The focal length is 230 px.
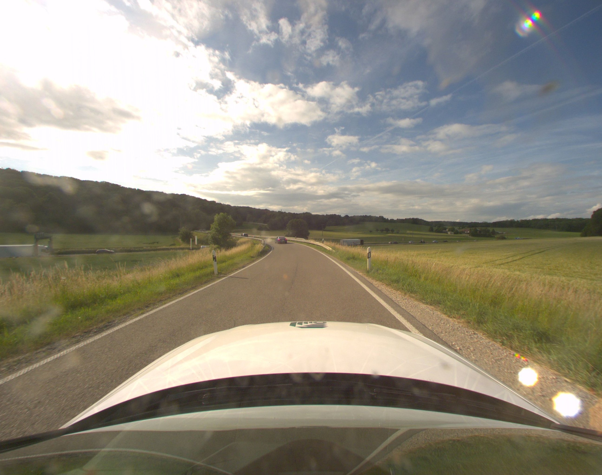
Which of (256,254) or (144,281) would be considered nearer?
(144,281)

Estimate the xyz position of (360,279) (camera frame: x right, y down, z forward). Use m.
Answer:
(1.91, 1.47, 7.77)

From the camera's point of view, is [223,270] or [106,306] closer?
[106,306]

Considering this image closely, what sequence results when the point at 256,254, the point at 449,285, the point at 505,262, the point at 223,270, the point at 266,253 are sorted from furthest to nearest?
the point at 505,262 → the point at 266,253 → the point at 256,254 → the point at 223,270 → the point at 449,285

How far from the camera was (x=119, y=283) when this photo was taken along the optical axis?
690 cm

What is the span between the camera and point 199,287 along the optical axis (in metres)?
7.15

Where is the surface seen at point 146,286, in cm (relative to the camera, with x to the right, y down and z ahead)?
(-502, 157, 711)

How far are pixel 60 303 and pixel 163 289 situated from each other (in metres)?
2.04

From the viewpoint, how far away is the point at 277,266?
12.1 meters

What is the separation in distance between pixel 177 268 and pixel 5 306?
605cm

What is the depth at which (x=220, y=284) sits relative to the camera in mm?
7672

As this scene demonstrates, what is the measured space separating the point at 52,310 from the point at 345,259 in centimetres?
1171

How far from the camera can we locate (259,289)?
661 centimetres

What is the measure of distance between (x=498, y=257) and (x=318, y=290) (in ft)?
138

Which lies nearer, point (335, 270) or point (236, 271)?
point (335, 270)

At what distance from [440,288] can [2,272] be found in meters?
60.5

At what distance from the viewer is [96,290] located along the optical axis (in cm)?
613

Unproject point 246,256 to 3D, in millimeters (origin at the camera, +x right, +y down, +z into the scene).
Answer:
(-4404, 1507, 16865)

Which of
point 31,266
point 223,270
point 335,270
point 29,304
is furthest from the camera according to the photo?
point 31,266

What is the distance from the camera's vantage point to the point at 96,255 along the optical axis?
61.5 metres

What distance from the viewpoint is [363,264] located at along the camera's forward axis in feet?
34.8

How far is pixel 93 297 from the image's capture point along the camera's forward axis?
5799mm

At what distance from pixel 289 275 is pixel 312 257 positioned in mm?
7693
